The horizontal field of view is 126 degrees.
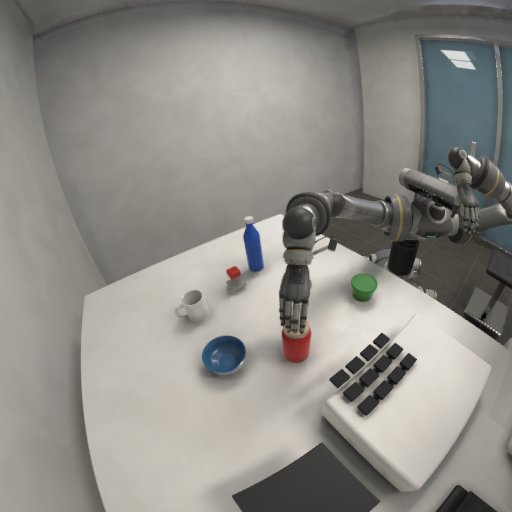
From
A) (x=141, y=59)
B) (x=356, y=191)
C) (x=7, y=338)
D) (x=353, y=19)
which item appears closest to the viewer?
(x=7, y=338)

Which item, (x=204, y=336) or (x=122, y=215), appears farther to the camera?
(x=122, y=215)

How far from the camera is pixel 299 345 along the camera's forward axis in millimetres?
534

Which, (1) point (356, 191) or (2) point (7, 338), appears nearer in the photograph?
(2) point (7, 338)

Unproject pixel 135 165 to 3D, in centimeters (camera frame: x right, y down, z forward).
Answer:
(-122.3, -91.9, 203.2)

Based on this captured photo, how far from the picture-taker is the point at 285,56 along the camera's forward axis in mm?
2211

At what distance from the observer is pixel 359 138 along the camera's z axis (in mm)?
3495

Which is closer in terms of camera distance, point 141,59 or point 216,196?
point 141,59

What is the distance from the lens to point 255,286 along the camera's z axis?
2.885 ft

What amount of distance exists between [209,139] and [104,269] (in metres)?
1.89

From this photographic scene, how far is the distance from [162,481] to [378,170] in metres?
4.26

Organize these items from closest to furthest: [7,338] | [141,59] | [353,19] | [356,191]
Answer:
[7,338] → [141,59] → [353,19] → [356,191]

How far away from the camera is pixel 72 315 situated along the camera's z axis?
110.4 cm

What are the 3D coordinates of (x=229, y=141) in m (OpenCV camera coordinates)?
(-0.304, -1.312, 2.447)

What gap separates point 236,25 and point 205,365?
124.67 inches

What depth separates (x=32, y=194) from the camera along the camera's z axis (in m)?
0.96

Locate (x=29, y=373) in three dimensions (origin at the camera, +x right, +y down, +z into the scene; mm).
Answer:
(-840, 436, 491)

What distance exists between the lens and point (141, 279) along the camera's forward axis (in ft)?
3.31

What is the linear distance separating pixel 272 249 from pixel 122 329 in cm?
73.2

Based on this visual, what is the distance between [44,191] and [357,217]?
6.472 feet

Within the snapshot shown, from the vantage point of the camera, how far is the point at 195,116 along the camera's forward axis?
2.12 meters

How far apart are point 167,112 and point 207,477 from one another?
8.688 ft

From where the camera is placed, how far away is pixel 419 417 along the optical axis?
316 mm
